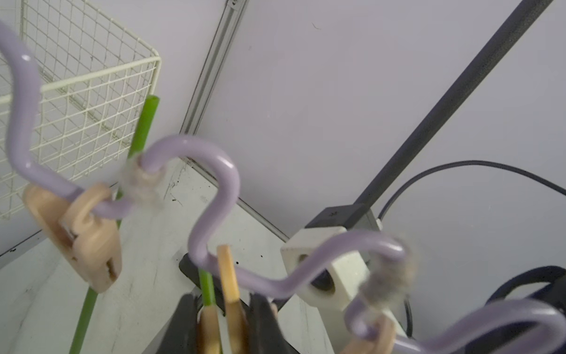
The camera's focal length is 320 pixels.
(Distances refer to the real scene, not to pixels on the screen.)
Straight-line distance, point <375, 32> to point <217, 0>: 28.8 cm.
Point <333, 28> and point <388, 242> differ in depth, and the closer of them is point <388, 242>.
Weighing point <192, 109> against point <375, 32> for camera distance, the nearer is point <375, 32>.
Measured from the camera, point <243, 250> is 64.8 cm away.
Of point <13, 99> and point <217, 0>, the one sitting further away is point <217, 0>.
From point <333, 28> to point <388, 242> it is 53.2 cm.
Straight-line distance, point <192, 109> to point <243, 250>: 32.3 cm.
